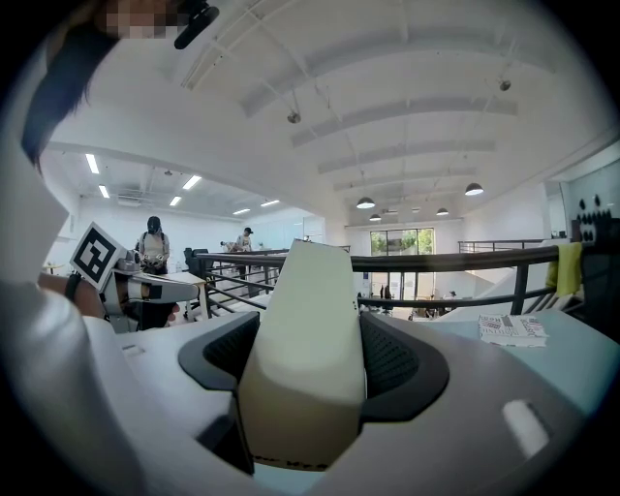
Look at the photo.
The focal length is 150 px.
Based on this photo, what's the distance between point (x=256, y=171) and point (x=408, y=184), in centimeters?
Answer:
About 473.3 cm
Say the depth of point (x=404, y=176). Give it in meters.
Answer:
About 3.909 m
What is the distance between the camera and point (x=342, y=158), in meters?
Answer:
About 3.701 m
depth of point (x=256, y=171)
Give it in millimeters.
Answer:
About 2444 mm
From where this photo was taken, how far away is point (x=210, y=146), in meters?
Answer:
About 1.625 m
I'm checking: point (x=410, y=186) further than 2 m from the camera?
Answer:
Yes
